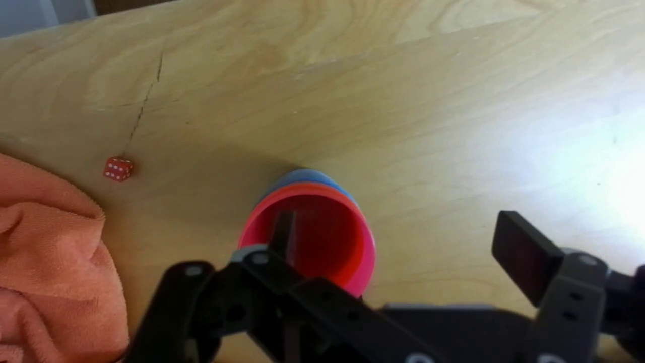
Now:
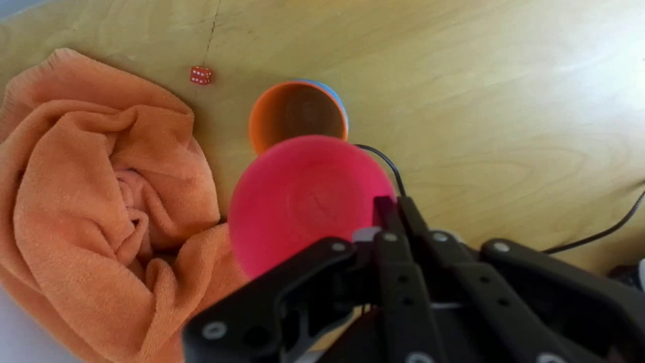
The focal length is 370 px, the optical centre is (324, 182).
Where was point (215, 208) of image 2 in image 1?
[123, 334]
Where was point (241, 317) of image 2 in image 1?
on the gripper
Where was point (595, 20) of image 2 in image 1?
[552, 144]
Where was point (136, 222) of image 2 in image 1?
[3, 362]
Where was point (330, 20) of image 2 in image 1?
[284, 119]
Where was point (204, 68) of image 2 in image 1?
[124, 160]
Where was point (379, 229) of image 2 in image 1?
on the gripper
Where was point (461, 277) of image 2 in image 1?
on the gripper
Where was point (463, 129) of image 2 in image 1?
[424, 244]
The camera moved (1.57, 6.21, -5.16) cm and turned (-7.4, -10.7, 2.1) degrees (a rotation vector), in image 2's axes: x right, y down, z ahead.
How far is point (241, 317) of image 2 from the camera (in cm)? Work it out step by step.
In image 1: it moves with the camera, so can't triangulate
Estimated depth ≈ 8.8 cm
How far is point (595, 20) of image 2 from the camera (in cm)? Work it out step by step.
In image 1: (552, 144)
Lens distortion: small
With the camera's turn undone = (552, 144) rotated by (7.4, 10.7, -2.1) degrees = (666, 73)
Parallax in x = 666 - 595 = 71 px
Pixels from centre = 666 - 324 = 342 px
Depth = (focal length · move right - pixels from centre · move ahead) / parallax = (370 · 1.57 - 342 · (-5.16)) / 71 = (580.9 - (-1764.72)) / 71 = 2345.62 / 71 = 33.0 cm
